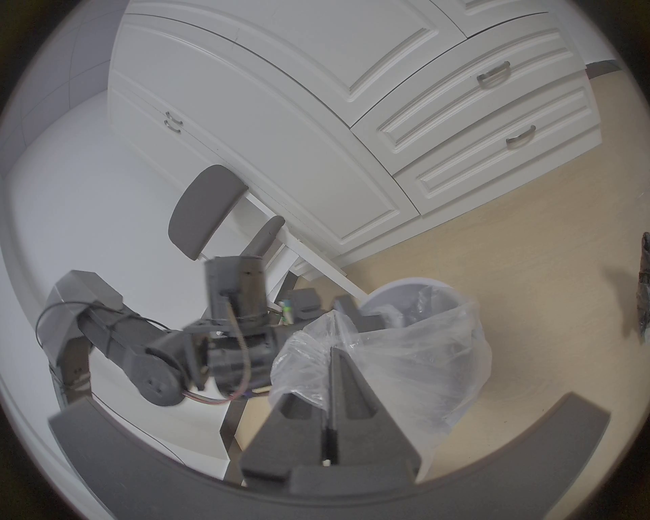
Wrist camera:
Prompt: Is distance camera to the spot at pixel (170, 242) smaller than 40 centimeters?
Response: nope

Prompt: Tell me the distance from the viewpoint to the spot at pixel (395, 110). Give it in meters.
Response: 0.332 meters

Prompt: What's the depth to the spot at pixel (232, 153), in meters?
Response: 0.547 meters

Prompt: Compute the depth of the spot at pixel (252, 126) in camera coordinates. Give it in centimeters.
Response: 45.6 centimeters

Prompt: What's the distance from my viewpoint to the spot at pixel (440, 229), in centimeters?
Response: 55.2 centimeters

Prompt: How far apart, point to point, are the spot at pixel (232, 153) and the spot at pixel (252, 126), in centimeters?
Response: 14.7 centimeters

